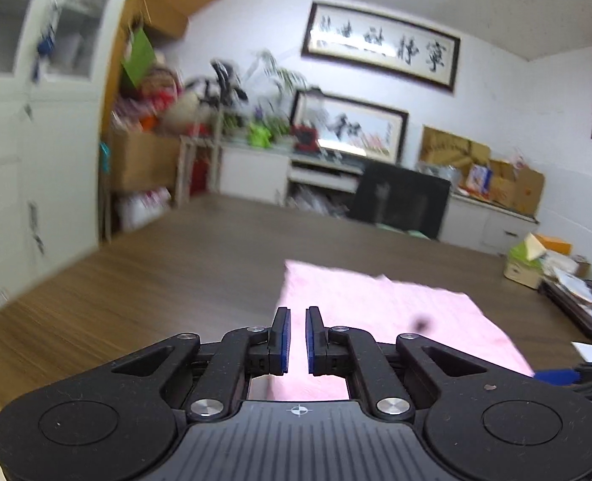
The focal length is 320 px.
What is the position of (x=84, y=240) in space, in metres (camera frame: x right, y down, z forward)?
(-0.965, 0.001, 1.204)

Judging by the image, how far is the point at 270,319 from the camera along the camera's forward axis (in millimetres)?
365

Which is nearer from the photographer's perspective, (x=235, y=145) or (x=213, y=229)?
(x=213, y=229)

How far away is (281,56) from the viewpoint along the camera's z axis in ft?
7.031

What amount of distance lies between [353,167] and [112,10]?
1.546 m

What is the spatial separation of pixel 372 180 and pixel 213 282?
1.197 m

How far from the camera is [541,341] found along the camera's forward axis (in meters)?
0.388

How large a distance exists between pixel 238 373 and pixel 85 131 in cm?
138.1

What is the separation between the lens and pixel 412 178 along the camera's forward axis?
136.2cm

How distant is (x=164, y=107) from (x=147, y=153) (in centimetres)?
62.4

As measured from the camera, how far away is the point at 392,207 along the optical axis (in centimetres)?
142.6

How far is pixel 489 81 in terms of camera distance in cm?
195.6

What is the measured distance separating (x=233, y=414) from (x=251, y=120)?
2.308 m

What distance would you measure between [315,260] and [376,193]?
1.001 metres

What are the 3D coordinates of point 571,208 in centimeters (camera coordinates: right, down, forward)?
(165.1, -19.3, 135.0)

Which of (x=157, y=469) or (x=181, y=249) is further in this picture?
(x=181, y=249)

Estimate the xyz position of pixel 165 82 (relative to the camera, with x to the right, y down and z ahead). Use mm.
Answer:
(-998, -1199, 2045)

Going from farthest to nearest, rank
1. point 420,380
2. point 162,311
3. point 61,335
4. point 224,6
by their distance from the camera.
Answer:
point 224,6, point 162,311, point 61,335, point 420,380

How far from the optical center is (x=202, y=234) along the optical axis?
0.574m

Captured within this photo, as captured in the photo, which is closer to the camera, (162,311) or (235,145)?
(162,311)

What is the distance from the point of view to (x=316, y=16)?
2.003 meters

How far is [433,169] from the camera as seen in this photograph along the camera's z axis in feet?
7.021

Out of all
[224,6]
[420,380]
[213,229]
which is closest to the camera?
[420,380]
